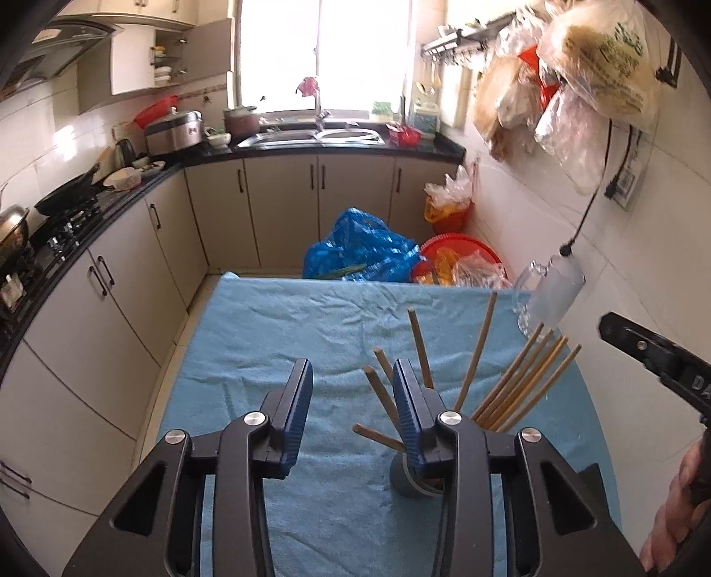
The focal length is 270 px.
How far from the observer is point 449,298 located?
0.505 metres

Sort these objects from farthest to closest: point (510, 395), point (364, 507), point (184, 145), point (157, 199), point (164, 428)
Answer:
point (184, 145)
point (157, 199)
point (164, 428)
point (364, 507)
point (510, 395)

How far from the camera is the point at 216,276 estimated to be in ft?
5.179

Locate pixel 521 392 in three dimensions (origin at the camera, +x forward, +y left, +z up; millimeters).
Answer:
(192, -144, -83)

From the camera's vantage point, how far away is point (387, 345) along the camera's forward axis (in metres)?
0.417

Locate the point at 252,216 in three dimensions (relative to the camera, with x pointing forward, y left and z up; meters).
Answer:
(1.339, 0.535, 0.423)

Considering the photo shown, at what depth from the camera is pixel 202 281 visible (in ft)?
5.027

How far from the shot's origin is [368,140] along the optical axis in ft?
4.016

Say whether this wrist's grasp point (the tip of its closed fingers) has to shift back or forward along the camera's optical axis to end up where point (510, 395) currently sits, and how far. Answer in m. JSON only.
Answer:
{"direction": "forward", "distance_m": 0.068}

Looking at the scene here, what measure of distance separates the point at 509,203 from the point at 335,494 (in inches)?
38.26

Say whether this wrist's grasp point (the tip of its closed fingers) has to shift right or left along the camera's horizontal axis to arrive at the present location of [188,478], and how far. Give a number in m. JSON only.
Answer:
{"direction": "left", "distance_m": 0.046}

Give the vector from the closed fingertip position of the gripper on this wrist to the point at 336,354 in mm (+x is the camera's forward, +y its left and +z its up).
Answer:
(267, 25, -52)

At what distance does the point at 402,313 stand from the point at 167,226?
1192 mm

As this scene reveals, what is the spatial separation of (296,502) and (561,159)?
0.774m

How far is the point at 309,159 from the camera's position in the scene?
3.779 ft

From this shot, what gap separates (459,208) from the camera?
1069 millimetres

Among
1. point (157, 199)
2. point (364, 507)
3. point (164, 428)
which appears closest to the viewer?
point (364, 507)

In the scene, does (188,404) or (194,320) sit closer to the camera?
(188,404)

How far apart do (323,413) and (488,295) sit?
0.400 m

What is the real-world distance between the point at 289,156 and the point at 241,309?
97.0cm

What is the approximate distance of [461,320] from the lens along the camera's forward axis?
463 mm

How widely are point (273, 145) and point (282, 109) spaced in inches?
23.94

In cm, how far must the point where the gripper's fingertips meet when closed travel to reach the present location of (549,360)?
17.0

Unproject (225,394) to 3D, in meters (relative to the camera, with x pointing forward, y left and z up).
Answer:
(0.331, 0.177, -0.136)

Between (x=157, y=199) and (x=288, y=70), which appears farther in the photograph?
(x=288, y=70)

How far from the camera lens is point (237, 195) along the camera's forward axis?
124.9cm
